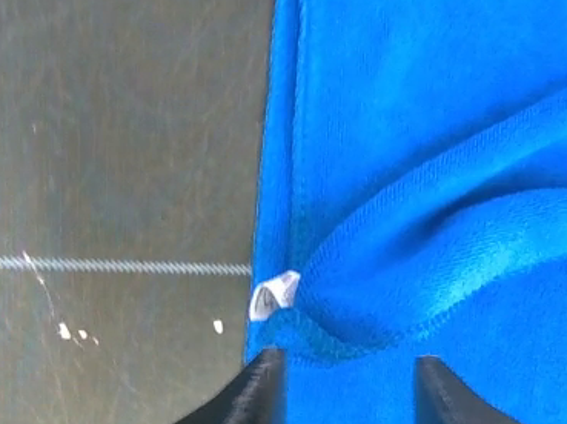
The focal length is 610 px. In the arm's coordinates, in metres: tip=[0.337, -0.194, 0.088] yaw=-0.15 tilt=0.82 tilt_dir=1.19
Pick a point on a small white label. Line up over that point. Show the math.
Small white label: pixel (274, 294)
Where the gripper would land: (337, 360)
Offset right in the picture ≈ -0.015 m
Offset up in the picture ≈ 0.016 m
Picture right, in the arm's axes = (cos(yaw), sin(yaw)) = (cos(-0.15), sin(-0.15)) = (0.989, -0.149)
Picture up, in the arm's axes = (-sin(yaw), cos(yaw)) = (0.149, 0.989)
Move = offset right * picture right + offset up * picture up = -0.015 * (0.989, -0.149) + 0.016 * (0.149, 0.989) = (-0.012, 0.018) m
Target = tip + move = (0.337, -0.194) + (-0.012, 0.018) = (0.325, -0.176) m
Distance to move = sqrt((-0.012)^2 + 0.018^2) = 0.022 m
Already lined up (within 0.02 m)? 0.022 >= 0.02, so no
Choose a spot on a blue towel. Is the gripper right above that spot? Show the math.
Blue towel: pixel (557, 155)
Where the gripper would land: (337, 360)
Offset right in the picture ≈ 0.094 m
Offset up in the picture ≈ 0.064 m
Picture right, in the arm's axes = (cos(yaw), sin(yaw)) = (cos(-0.15), sin(-0.15)) = (0.989, -0.149)
Picture up, in the arm's axes = (-sin(yaw), cos(yaw)) = (0.149, 0.989)
Move = offset right * picture right + offset up * picture up = 0.094 * (0.989, -0.149) + 0.064 * (0.149, 0.989) = (0.103, 0.049) m
Target = tip + move = (0.337, -0.194) + (0.103, 0.049) = (0.440, -0.145) m
Distance to move = sqrt(0.103^2 + 0.049^2) = 0.114 m
Lined up (within 0.02 m)? 0.114 >= 0.02, so no
